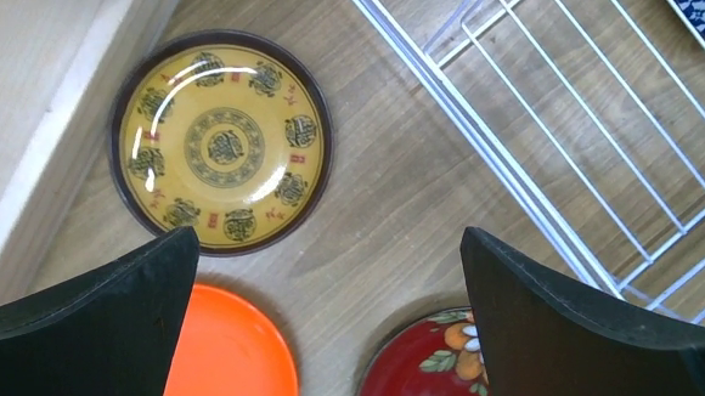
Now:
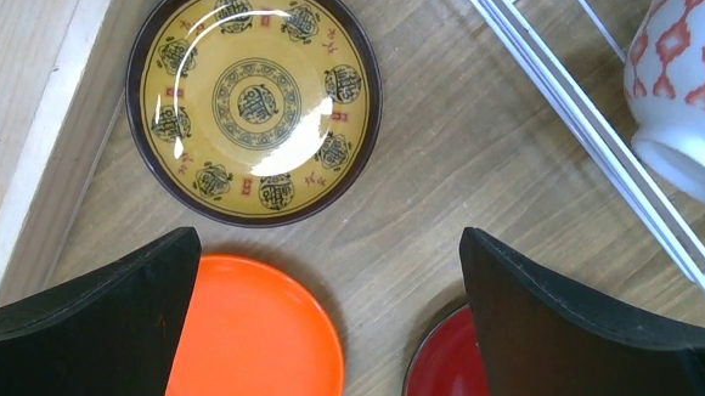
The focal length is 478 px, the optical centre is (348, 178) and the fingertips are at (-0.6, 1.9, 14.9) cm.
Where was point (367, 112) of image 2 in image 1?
[321, 155]
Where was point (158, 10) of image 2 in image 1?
[143, 64]
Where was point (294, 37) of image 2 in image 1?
[260, 91]
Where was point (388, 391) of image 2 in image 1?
out of view
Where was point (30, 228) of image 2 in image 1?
[7, 256]
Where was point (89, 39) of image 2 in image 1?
[81, 86]
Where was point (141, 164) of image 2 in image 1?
[116, 199]
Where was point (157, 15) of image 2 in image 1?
[142, 68]
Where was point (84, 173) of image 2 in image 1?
[61, 206]
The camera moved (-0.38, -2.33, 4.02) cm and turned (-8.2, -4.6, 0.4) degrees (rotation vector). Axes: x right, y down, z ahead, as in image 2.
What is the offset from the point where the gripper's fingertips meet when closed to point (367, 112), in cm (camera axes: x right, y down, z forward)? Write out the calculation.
In image 1: (321, 155)
Lens distortion: small
Without the rotation = (321, 155) rotated by (8.2, 4.6, -0.4) degrees = (359, 86)
Disparity in y = 86 - 112 = -26 px
Pixels from centre = 86 - 178 = -92 px
Depth = (focal length · move down - pixels from centre · move ahead) / disparity = (478 · (-2.33) - (-92) · 4.02) / (-26) = (-1113.74 - (-369.84)) / (-26) = -743.9 / (-26) = 28.6 cm
Right of the camera = (x - centre x) · depth / focal length = (367 - 348) · 28.6 / 478 = 1.1 cm
Down from the camera = (y - centre y) · depth / focal length = (112 - 178) · 28.6 / 478 = -3.9 cm
Offset = (right, down, depth) - fingertips = (1.1, -3.9, 28.6) - (-0.6, 1.9, 14.9) = (1.7, -5.8, 13.7) cm
If I closed now, would that point be between the fingertips? no
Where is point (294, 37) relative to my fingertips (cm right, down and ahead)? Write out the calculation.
In image 1: (260, 91)
Lens distortion: small
Without the rotation = (260, 91) rotated by (8.2, 4.6, -0.4) degrees = (296, 20)
Disparity in y = 20 - 37 = -17 px
Pixels from centre = 20 - 178 = -158 px
Depth = (focal length · move down - pixels from centre · move ahead) / disparity = (478 · (-2.33) - (-158) · 4.02) / (-17) = (-1113.74 - (-635.16)) / (-17) = -478.58 / (-17) = 28.2 cm
Right of the camera = (x - centre x) · depth / focal length = (294 - 348) · 28.2 / 478 = -3.2 cm
Down from the camera = (y - centre y) · depth / focal length = (37 - 178) · 28.2 / 478 = -8.3 cm
Offset = (right, down, depth) - fingertips = (-3.2, -8.3, 28.2) - (-0.6, 1.9, 14.9) = (-2.6, -10.2, 13.3) cm
If I closed now, would that point be between the fingertips? no
